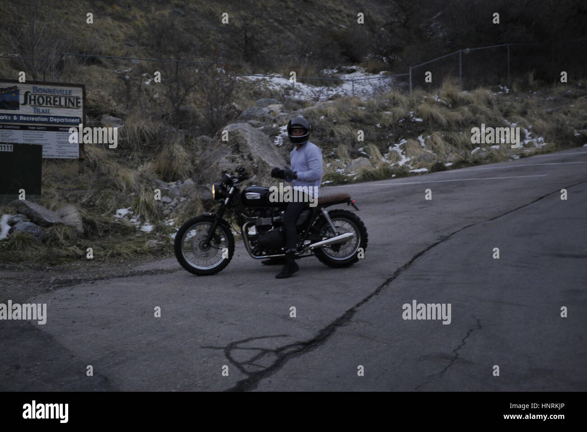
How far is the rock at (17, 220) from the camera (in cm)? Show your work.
Edges: (7, 223), (27, 217)
Actual size ~ 33.7 cm
Size in pixels = sqrt((27 - 7)**2 + (223 - 217)**2) = 21 px
Focal length ~ 600 px
Depth = focal length * actual size / size in pixels = 600 * 33.7 / 21 = 962.9 cm
